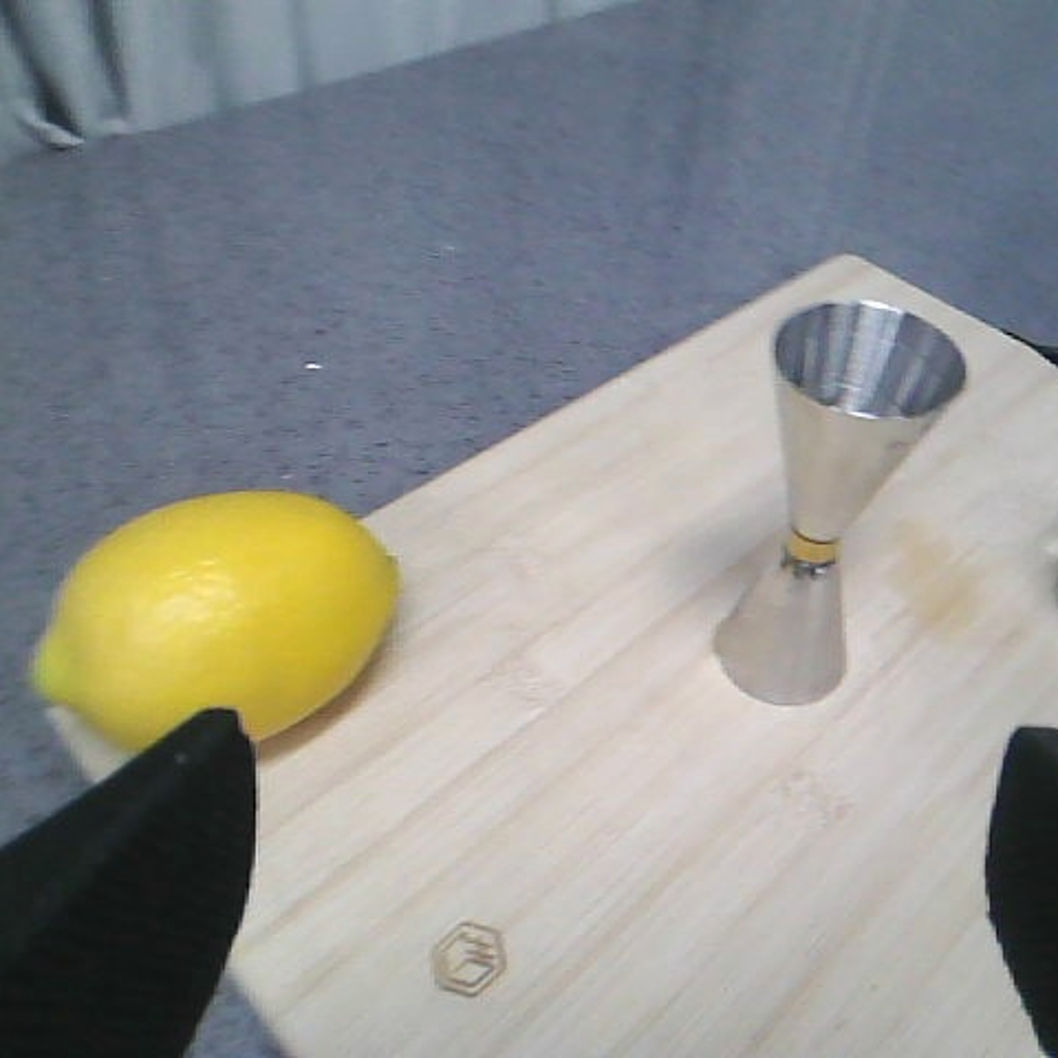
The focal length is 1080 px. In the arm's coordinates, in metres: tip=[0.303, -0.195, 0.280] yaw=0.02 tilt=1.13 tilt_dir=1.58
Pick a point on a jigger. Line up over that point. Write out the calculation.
Jigger: pixel (865, 373)
Going straight down, the gripper lands: below the picture
Error right in the picture ≈ 0.062 m
Error up in the picture ≈ 0.153 m
Picture right, in the arm's axes = (cos(yaw), sin(yaw)) = (cos(0.02), sin(0.02)) = (1.000, 0.020)
Picture up, in the arm's axes = (-sin(yaw), cos(yaw)) = (-0.020, 1.000)
Move = error right × picture right + error up × picture up = 0.062 × (1.000, 0.020) + 0.153 × (-0.020, 1.000) = (0.059, 0.154) m
Target = tip + move = (0.303, -0.195) + (0.059, 0.154) = (0.362, -0.041) m
Distance to move = √(0.059² + 0.154²) = 0.165 m
Lined up before moving (within 0.02 m)? 0.165 ≥ 0.02, so no
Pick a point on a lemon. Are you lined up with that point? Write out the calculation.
Lemon: pixel (243, 600)
Going straight down, the gripper lands: below the picture
Error right in the picture ≈ -0.087 m
Error up in the picture ≈ 0.105 m
Picture right, in the arm's axes = (cos(yaw), sin(yaw)) = (cos(0.02), sin(0.02)) = (1.000, 0.020)
Picture up, in the arm's axes = (-sin(yaw), cos(yaw)) = (-0.020, 1.000)
Move = error right × picture right + error up × picture up = -0.087 × (1.000, 0.020) + 0.105 × (-0.020, 1.000) = (-0.089, 0.103) m
Target = tip + move = (0.303, -0.195) + (-0.089, 0.103) = (0.214, -0.092) m
Distance to move = √((-0.089)² + 0.103²) = 0.136 m
Lined up (within 0.02 m)? 0.136 ≥ 0.02, so no
